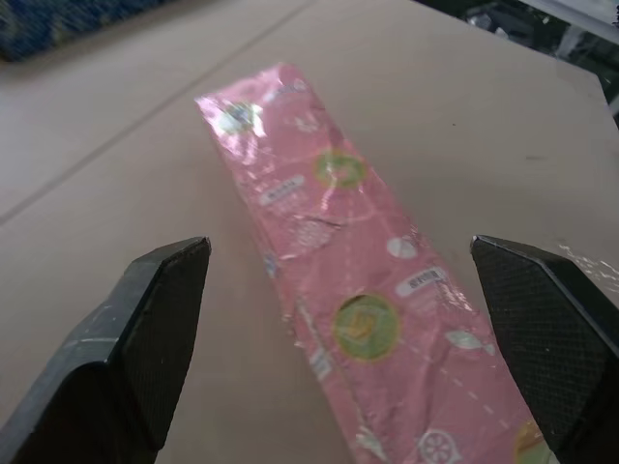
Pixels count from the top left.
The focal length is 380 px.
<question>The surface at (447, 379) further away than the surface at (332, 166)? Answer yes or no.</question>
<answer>no</answer>
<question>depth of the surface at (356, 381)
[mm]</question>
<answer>122 mm</answer>
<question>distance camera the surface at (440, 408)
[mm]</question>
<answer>117 mm</answer>
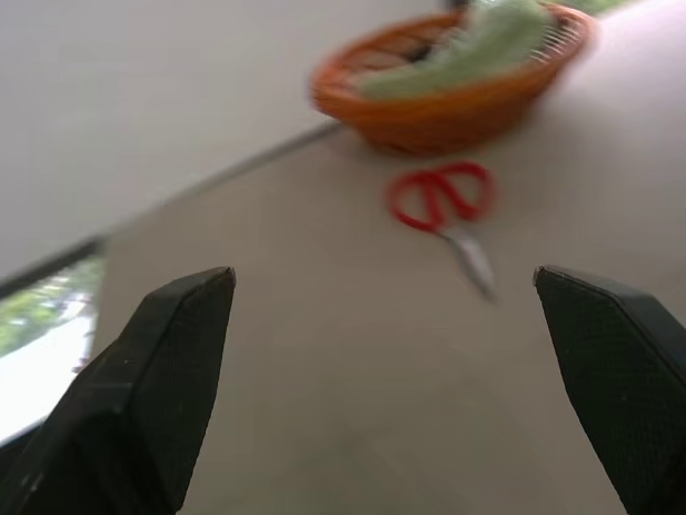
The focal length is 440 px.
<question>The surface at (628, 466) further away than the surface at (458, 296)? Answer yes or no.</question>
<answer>no</answer>
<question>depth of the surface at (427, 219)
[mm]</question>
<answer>304 mm</answer>
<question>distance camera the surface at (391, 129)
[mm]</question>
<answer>355 mm</answer>
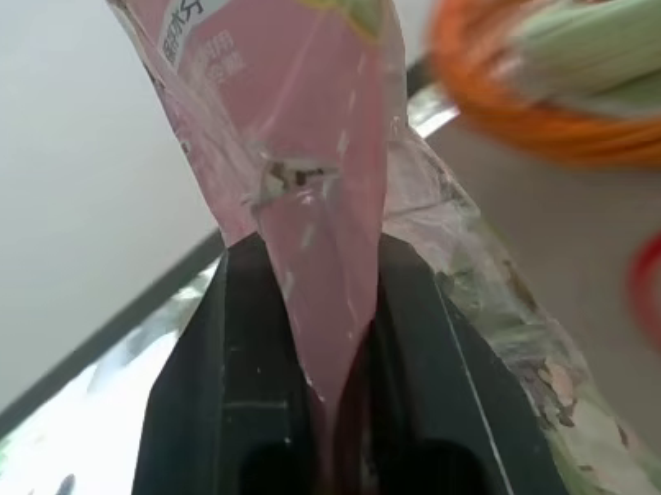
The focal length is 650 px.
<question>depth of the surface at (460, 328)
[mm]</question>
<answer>70 mm</answer>
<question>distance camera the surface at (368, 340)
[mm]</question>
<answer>67 mm</answer>
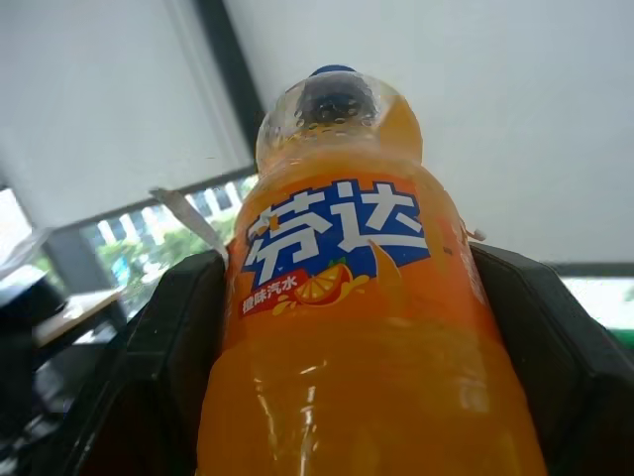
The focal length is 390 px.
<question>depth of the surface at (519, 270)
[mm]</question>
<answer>76 mm</answer>
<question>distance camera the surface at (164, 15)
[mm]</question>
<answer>913 mm</answer>
